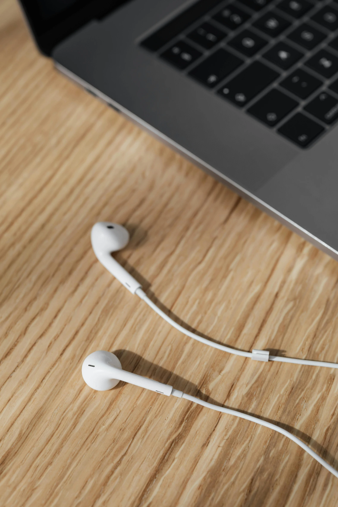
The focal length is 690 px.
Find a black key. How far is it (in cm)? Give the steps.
Pixel: (248, 83)
Edge pixels: (224, 98), (271, 69)
Apparent span = √((271 − 224)² + (98 − 69)²) = 55 px
True span ≈ 2.7 cm
Distance from the camera = focal length × true span / apparent span = 690 × 2.7 / 55 = 33.9 cm
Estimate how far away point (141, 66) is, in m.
0.348
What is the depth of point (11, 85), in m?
0.371
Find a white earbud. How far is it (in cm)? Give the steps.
Pixel: (113, 372)
Edge pixels: (82, 364), (171, 391)
Apparent span = √((171 − 82)² + (391 − 364)²) = 93 px
True span ≈ 3.7 cm
Distance from the camera = focal length × true span / apparent span = 690 × 3.7 / 93 = 27.5 cm
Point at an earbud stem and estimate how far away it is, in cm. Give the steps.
Pixel: (138, 380)
Edge pixels: (100, 367), (170, 391)
Apparent span = √((170 − 100)² + (391 − 367)²) = 74 px
True span ≈ 3.0 cm
Distance from the camera = focal length × true span / apparent span = 690 × 3.0 / 74 = 28.0 cm
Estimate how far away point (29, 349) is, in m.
0.290
